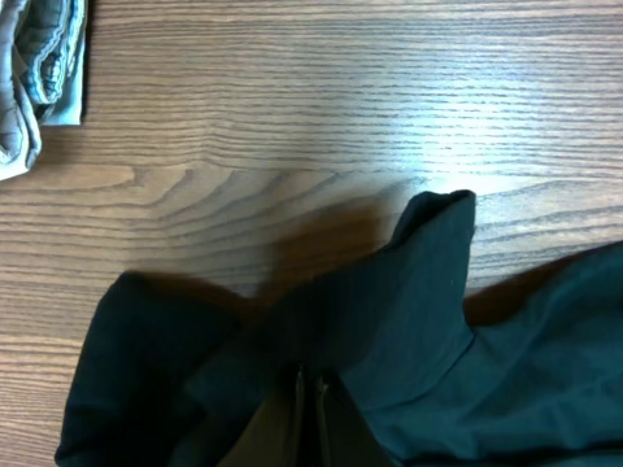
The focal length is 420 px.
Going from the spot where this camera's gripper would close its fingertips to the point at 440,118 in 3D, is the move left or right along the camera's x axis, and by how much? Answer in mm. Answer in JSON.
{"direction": "right", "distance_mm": 78}

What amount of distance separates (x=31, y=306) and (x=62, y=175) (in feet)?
0.320

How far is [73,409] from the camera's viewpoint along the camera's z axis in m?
0.286

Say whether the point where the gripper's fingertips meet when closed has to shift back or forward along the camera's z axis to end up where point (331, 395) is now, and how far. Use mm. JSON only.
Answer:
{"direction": "back", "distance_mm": 20}

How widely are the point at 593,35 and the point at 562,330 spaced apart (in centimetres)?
17.3

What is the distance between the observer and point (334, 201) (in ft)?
0.869

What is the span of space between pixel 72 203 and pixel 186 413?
163mm

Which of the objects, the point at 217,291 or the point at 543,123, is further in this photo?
the point at 217,291

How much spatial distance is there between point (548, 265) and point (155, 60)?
0.276 meters

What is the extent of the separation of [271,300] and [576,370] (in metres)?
0.193

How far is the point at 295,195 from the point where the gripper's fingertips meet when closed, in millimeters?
181

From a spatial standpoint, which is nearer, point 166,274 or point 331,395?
point 331,395

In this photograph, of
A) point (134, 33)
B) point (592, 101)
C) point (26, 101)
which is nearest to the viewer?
point (26, 101)

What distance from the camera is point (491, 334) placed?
25.7 centimetres

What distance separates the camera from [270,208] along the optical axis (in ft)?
0.884

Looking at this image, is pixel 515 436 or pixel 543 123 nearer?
pixel 543 123

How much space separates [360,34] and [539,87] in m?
0.109

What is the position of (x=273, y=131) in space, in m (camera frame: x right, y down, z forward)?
(-0.024, -0.063, 0.263)

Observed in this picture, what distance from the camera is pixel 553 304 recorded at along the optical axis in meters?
0.253

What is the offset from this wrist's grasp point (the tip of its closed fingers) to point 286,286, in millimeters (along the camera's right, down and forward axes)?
(-16, 0, 181)

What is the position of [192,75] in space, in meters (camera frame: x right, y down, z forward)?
(-0.074, -0.099, 0.263)

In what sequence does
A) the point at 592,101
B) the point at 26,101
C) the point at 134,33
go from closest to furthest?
the point at 26,101
the point at 592,101
the point at 134,33

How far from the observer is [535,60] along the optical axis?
0.794 ft

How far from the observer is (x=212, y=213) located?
0.274 metres

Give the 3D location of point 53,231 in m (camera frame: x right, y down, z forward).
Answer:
(-0.176, -0.001, 0.287)

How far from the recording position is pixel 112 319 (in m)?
0.276

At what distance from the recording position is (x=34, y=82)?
0.222 m
